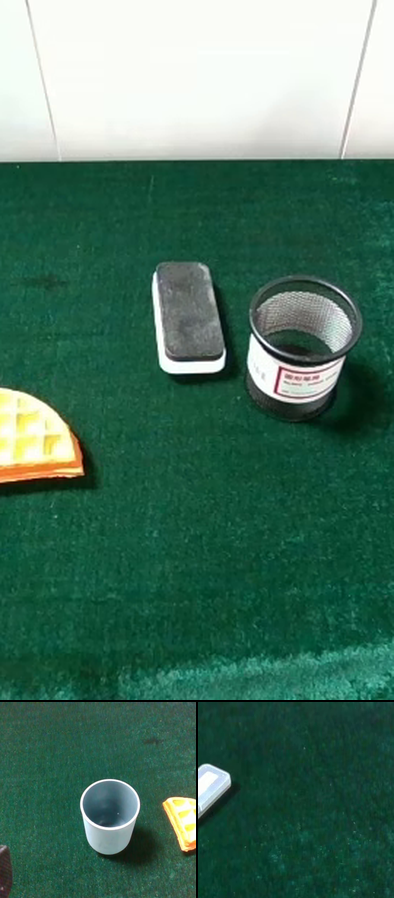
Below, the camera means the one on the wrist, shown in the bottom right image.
Input: Say the depth of the point at [344, 872]. Answer in a sentence.
Output: In camera coordinates, the point at [344, 872] has a depth of 18.0 in.
Input: Tell me how far into the scene the point at [260, 790] sits, measured from the camera. Answer in a sentence.
Output: The point at [260, 790] lies at roughly 20.6 in from the camera.
Input: Please compute the straight-line distance between the point at [297, 790] and the point at [260, 790]. Answer in a sentence.
Output: In the real scene, the point at [297, 790] and the point at [260, 790] are separated by 1.5 in, point to point.
Input: Checking: how far is the point at [220, 742] from my camera right now? Answer in a sentence.
Output: The z-distance from the camera to the point at [220, 742] is 22.5 in.
